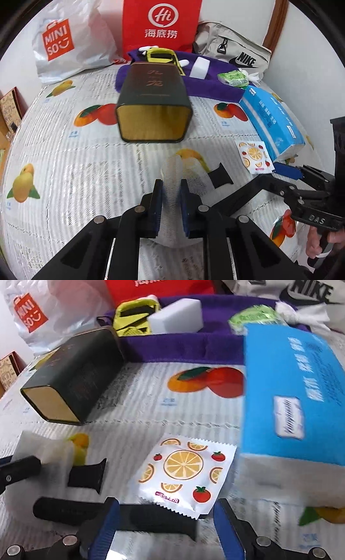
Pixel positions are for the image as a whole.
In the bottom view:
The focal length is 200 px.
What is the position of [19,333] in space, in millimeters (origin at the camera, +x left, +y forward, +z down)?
(395, 380, -251)

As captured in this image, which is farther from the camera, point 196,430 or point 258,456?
point 196,430

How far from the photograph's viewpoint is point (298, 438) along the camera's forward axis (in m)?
0.082

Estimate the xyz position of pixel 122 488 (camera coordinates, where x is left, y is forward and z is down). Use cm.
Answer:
(3.8, 14.3, 5.2)

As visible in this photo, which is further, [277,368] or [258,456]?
[277,368]

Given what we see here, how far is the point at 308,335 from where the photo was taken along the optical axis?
14.3cm

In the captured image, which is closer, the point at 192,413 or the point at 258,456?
the point at 258,456

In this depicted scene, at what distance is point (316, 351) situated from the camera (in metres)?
0.123

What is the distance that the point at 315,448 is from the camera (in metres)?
0.076

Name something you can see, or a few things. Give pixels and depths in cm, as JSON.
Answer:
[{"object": "blue tissue pack", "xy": [305, 404], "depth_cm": 9.2}, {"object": "long black strap", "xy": [57, 511], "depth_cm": 12.9}, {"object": "fruit-print sachet", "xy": [184, 470], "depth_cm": 13.9}, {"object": "sleeve", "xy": [49, 447], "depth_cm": 16.8}]

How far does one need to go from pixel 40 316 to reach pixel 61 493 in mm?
403

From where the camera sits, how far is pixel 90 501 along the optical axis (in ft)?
0.460

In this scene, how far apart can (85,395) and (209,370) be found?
0.141 metres

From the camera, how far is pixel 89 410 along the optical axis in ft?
0.694

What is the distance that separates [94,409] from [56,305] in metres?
0.303

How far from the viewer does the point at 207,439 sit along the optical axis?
0.161 meters

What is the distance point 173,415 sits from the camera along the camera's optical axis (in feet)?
0.610
